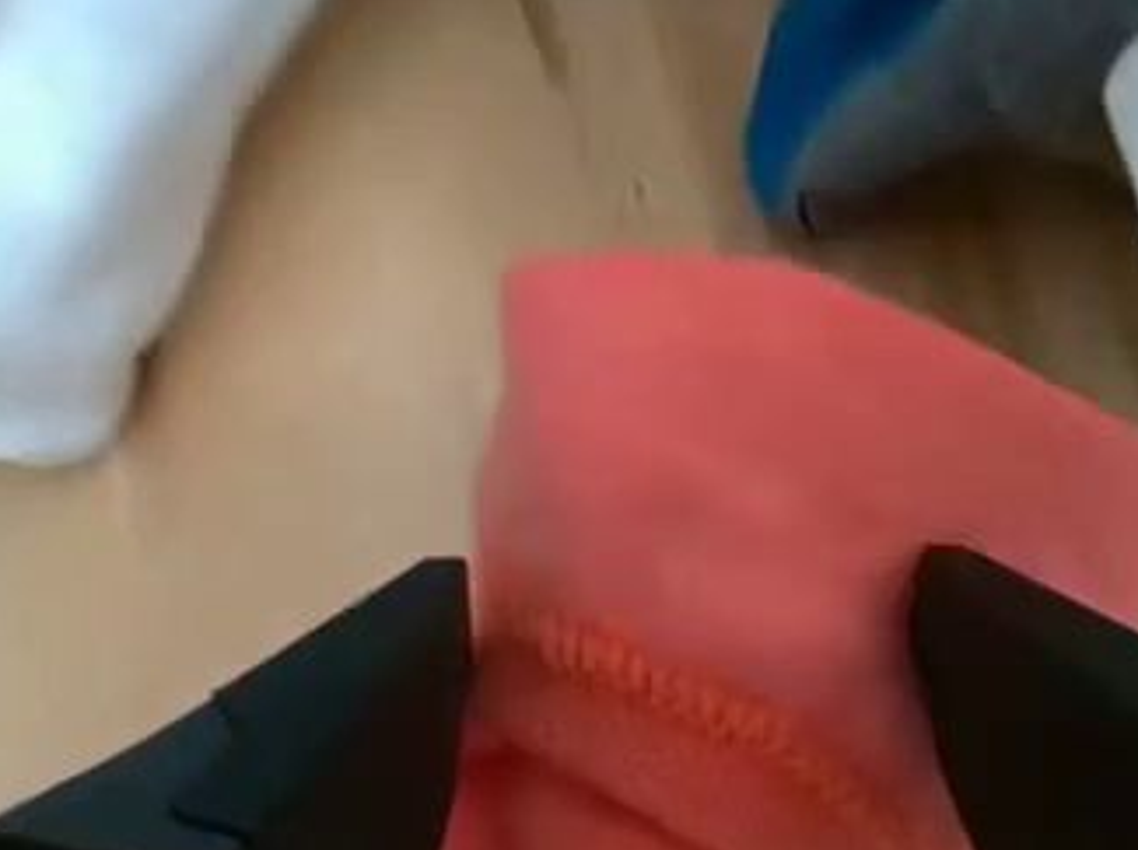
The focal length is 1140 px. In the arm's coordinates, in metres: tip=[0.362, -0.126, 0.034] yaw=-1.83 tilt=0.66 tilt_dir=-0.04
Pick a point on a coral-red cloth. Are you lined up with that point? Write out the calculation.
Coral-red cloth: at (702, 543)
Going straight down, the gripper lands at: (709, 608)
Offset right in the picture ≈ 0.001 m
Offset up in the picture ≈ 0.004 m
Picture right, in the arm's axes = (cos(yaw), sin(yaw)) = (cos(-1.83), sin(-1.83)) = (-0.256, -0.967)
Picture up, in the arm's axes = (-sin(yaw), cos(yaw)) = (0.967, -0.256)
Move = offset right · picture right + offset up · picture up = 0.001 · (-0.256, -0.967) + 0.004 · (0.967, -0.256) = (0.004, -0.002) m
New position = tip + move = (0.362, -0.126) + (0.004, -0.002) = (0.366, -0.128) m
Length of the move = √(0.004² + (-0.002)²) = 0.004 m
Lined up (within 0.02 m)? 0.004 < 0.02, so yes
